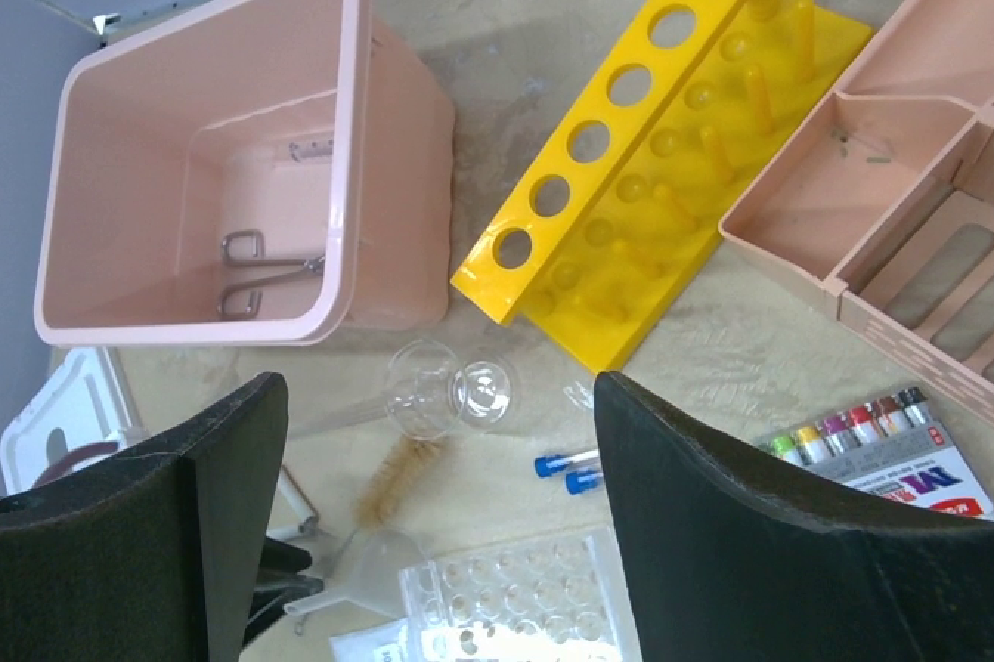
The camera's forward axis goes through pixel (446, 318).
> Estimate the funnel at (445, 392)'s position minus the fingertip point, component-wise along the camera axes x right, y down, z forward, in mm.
[1, 36, 291]
